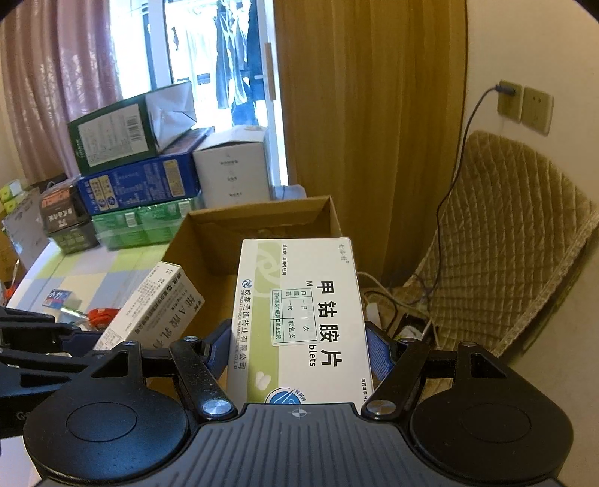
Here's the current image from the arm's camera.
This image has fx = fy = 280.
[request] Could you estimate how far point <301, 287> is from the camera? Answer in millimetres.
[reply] 139 mm
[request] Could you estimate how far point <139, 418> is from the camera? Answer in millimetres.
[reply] 46 mm
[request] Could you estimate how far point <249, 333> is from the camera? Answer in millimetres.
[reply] 124 mm
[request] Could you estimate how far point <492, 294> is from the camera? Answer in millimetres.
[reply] 505 mm
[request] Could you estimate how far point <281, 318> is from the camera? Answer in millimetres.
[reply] 129 mm
